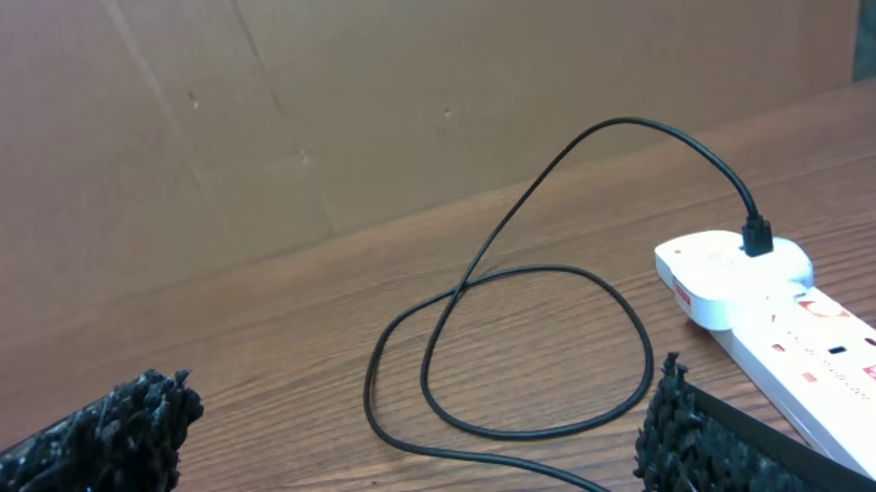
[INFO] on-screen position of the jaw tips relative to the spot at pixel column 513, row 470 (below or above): Above
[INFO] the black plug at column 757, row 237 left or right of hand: Right
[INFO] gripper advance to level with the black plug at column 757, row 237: 16.5 cm
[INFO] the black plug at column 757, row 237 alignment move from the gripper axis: Right: 18.5 cm; down: 4.4 cm
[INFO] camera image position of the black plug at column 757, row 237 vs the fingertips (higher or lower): Higher
